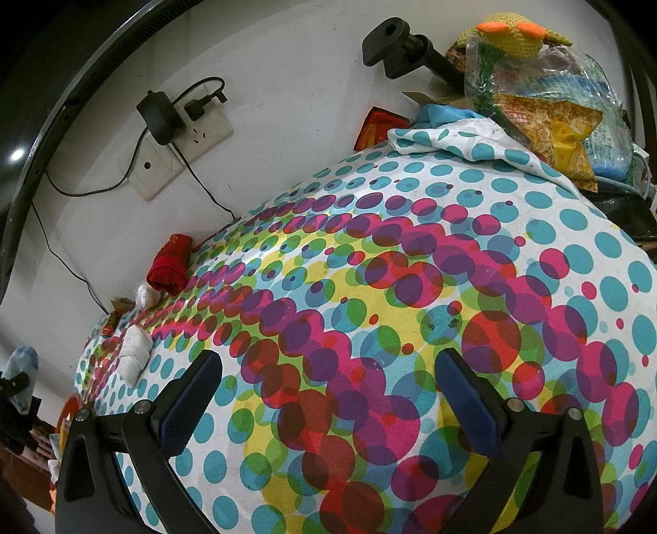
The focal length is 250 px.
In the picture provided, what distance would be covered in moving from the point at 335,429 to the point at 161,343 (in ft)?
0.781

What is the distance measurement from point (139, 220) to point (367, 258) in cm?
36.2

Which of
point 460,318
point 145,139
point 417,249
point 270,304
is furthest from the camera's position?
point 145,139

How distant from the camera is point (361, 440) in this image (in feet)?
0.340

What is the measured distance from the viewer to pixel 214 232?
1.214 ft

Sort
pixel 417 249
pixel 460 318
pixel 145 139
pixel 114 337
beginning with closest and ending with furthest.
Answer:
pixel 460 318 < pixel 417 249 < pixel 145 139 < pixel 114 337

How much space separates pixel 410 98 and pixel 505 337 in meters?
0.348

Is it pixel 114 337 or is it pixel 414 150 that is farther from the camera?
pixel 114 337

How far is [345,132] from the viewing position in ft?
1.028

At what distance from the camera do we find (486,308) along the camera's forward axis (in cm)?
11.5

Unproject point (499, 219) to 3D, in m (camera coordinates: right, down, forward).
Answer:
(0.122, -0.042, 0.146)

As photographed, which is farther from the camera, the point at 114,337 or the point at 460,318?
the point at 114,337

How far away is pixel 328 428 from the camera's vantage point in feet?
0.377

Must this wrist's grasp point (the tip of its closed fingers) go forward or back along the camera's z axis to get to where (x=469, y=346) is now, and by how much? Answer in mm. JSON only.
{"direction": "back", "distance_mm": 21}

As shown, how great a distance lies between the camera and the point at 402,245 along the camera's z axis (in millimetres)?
176

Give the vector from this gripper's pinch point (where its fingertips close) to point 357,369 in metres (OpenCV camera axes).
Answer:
(0.016, 0.013, 0.002)

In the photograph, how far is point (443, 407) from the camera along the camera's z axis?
0.096 meters

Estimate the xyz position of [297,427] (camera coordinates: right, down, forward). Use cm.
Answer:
(-1.6, 8.2, 12.2)

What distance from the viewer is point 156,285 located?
0.292 m

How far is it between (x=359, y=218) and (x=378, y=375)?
0.142 metres

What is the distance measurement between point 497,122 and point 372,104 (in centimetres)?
17.3

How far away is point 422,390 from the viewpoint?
10.6 cm

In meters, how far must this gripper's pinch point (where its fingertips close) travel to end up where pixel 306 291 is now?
0.069

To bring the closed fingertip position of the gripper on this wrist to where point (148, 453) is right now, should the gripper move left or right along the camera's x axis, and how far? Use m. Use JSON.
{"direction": "left", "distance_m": 0.048}

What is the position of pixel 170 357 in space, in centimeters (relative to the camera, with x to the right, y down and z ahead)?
(-16.4, 8.3, 22.1)

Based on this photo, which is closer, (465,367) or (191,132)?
(465,367)

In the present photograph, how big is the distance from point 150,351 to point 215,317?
123 mm
